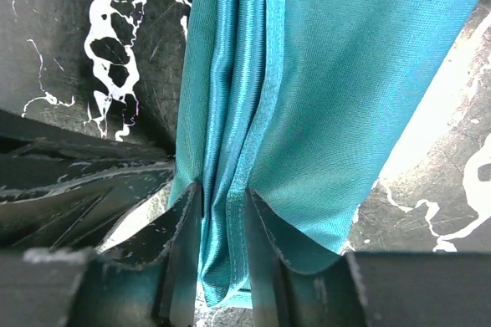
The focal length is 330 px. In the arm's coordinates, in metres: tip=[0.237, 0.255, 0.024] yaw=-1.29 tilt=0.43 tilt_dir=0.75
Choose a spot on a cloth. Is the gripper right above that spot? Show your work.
Cloth: at (317, 48)
Spot straight below the gripper: (222, 196)
Error right in the picture ≈ 0.034 m
Error up in the picture ≈ 0.065 m
Picture right, in the arm's axes = (cos(yaw), sin(yaw)) = (cos(-1.29), sin(-1.29)) = (0.277, -0.961)
Picture up, in the arm's axes = (-sin(yaw), cos(yaw)) = (0.961, 0.277)
Move = error right * picture right + error up * picture up = 0.034 * (0.277, -0.961) + 0.065 * (0.961, 0.277) = (0.072, -0.015) m
Target = tip + move = (0.237, 0.255) + (0.072, -0.015) = (0.309, 0.240) m
Distance to move = sqrt(0.072^2 + (-0.015)^2) = 0.074 m
Lined up (within 0.02 m)? 0.074 >= 0.02, so no
